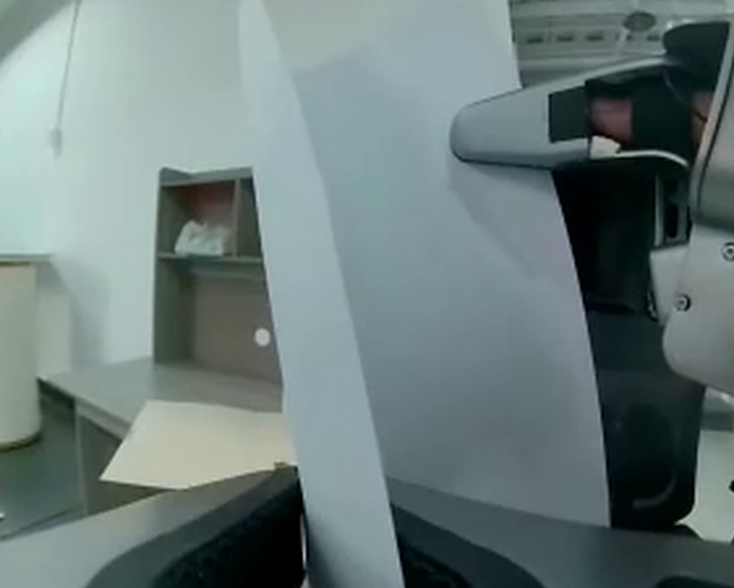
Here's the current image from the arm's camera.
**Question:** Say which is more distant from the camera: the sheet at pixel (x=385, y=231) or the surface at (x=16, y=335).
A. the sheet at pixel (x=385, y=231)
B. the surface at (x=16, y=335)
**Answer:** B. the surface at (x=16, y=335)

